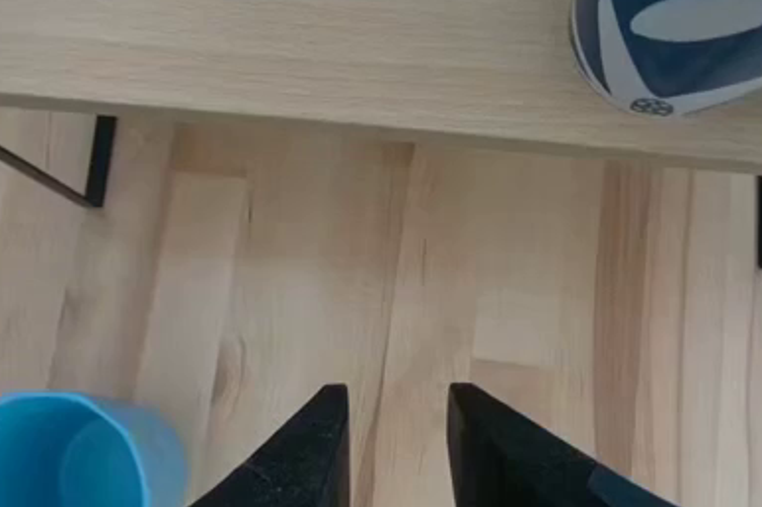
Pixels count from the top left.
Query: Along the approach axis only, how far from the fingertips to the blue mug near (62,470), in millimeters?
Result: 196mm
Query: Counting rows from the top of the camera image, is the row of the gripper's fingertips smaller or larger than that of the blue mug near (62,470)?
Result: smaller
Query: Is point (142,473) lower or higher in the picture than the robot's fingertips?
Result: lower
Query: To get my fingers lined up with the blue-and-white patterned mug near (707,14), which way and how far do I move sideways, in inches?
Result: 3.3in to the right
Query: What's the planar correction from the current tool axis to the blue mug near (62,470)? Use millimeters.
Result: 165mm to the left; 155mm down
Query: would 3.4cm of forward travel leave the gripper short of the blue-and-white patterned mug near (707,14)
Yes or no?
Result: yes
